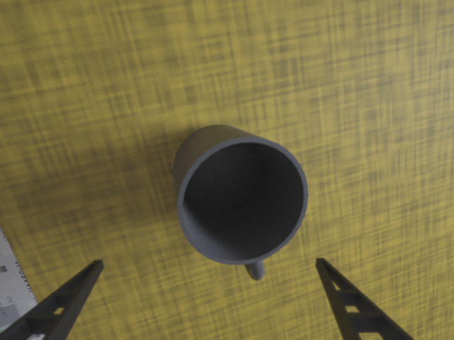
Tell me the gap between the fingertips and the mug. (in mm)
127mm.
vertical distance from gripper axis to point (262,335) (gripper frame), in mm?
200mm down.
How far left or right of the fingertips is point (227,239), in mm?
8mm right.
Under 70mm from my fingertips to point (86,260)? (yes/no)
No.
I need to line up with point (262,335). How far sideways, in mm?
47mm right.
